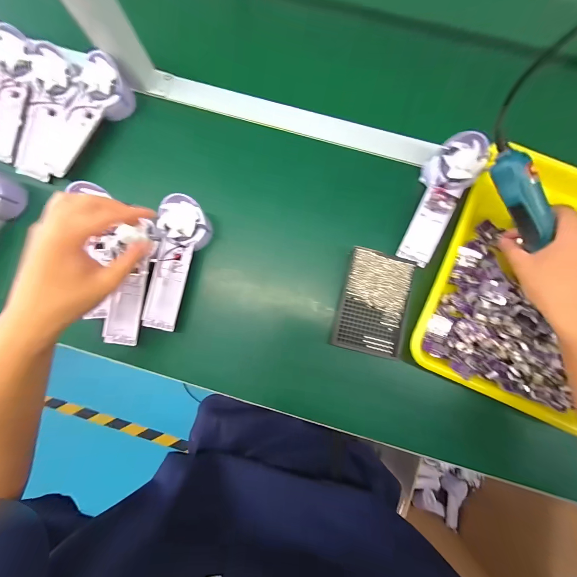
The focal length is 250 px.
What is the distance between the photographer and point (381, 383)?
0.443 m

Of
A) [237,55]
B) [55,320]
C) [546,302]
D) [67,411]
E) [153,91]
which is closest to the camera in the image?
[55,320]

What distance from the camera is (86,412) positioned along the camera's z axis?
105.3 cm

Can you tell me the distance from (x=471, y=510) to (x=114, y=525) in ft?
3.854

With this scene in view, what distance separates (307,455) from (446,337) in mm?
273

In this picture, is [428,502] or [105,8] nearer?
[105,8]

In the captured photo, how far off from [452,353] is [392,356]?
77mm

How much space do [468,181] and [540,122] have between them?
0.422 metres

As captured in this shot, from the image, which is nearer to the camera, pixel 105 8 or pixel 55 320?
pixel 55 320

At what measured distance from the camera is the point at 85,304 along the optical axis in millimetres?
246

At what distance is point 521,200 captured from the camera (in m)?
0.283

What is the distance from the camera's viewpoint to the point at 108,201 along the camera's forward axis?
0.814 feet

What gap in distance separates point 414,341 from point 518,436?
0.883 ft

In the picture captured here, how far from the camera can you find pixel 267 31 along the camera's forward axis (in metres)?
0.844

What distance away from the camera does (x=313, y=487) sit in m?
0.371

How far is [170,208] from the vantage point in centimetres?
33.7

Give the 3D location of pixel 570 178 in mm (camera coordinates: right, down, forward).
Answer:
(503, -196, 453)

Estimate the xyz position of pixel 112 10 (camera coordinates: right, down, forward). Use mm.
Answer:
(-216, -342, 313)

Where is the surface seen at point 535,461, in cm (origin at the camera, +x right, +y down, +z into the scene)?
(37.1, 26.0, 38.2)

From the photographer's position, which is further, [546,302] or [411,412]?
[411,412]

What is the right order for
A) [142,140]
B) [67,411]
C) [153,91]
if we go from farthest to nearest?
[67,411] > [142,140] > [153,91]

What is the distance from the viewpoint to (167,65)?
0.840m

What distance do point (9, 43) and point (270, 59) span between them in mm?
784
